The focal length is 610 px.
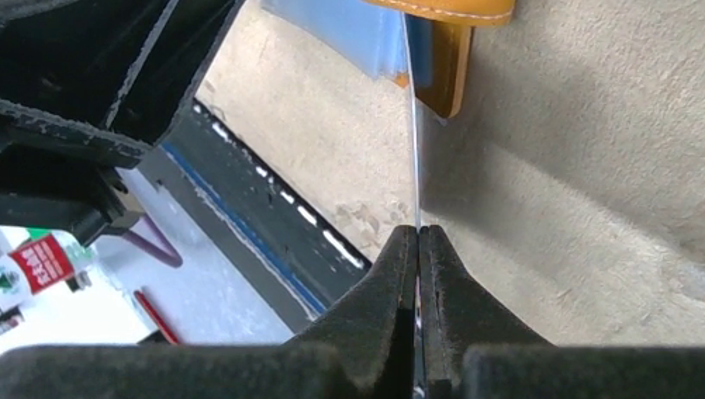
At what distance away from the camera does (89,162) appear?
17.1cm

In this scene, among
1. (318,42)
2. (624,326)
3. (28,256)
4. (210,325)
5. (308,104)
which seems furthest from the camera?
(28,256)

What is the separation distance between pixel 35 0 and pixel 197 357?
0.115m

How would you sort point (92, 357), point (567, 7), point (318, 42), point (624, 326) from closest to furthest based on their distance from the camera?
1. point (92, 357)
2. point (567, 7)
3. point (624, 326)
4. point (318, 42)

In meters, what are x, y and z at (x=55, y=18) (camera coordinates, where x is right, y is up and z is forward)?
(-0.066, 0.041, 0.144)

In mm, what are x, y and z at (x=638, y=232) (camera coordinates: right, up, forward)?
(68, -8, 139)

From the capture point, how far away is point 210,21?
17.9 centimetres

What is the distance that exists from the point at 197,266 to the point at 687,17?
41.4 cm

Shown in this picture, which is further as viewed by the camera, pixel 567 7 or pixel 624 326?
pixel 624 326

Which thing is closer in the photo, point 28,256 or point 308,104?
point 308,104

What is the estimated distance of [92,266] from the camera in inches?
35.90

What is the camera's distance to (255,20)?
0.238 metres

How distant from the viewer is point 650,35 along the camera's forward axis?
0.113 metres

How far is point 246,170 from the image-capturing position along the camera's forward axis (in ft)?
1.029

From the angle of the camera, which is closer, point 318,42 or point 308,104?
point 318,42

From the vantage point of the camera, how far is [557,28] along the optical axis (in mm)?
129

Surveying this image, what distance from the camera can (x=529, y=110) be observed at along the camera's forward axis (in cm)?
14.8

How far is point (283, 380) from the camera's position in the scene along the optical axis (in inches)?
1.34

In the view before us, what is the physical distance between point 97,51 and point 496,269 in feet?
0.422

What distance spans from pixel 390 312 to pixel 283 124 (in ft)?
0.596

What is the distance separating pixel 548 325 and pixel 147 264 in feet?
1.705

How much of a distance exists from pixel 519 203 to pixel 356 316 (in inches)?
3.64

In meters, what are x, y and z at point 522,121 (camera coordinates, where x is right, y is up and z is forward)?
(0.044, 0.020, 0.152)
